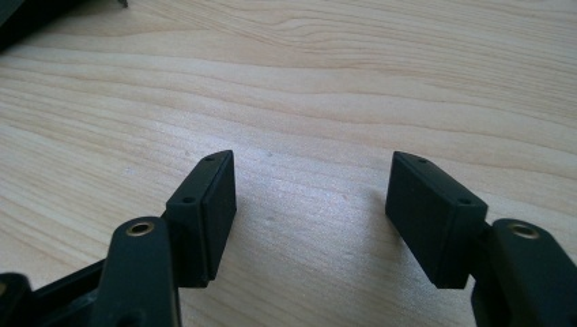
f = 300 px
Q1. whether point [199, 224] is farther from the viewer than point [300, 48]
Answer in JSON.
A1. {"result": false}

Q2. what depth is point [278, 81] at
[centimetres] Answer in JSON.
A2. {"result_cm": 14.0}

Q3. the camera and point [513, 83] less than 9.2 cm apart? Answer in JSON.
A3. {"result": false}

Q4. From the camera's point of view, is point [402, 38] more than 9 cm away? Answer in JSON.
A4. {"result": true}

